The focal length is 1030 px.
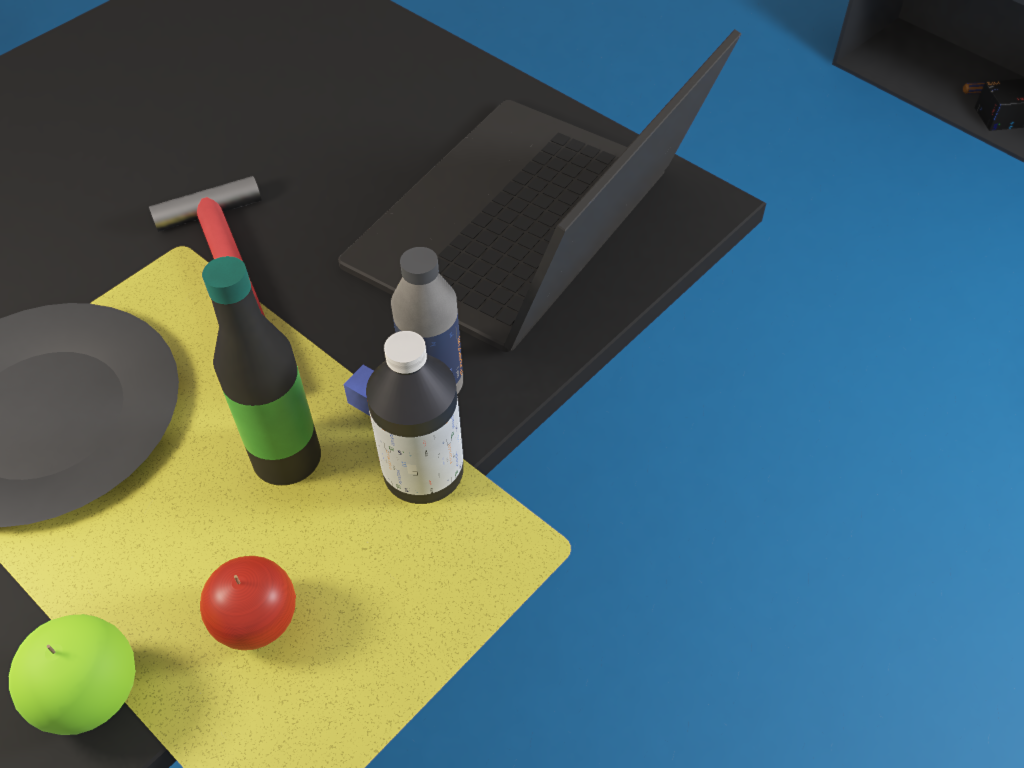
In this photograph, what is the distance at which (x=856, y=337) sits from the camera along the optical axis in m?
1.868

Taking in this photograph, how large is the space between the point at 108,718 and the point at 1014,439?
1.516 m

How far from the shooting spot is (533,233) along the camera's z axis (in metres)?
1.039

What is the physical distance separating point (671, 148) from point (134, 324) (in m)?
0.552

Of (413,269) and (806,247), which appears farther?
(806,247)

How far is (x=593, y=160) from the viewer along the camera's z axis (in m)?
1.108

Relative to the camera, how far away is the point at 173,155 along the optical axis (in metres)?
1.141

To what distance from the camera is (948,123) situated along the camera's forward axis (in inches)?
87.74

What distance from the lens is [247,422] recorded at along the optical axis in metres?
0.805

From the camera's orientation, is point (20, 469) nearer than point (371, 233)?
Yes

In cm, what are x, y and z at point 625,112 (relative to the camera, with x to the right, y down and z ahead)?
(25.1, -60.0, 226.9)

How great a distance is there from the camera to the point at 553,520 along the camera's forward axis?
5.397ft

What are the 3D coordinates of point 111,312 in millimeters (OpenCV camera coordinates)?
(-382, -68, 980)

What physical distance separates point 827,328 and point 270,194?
1.150 meters

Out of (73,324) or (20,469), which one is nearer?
(20,469)

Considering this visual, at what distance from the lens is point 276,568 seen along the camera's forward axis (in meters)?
0.771

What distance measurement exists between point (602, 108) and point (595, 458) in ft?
3.046
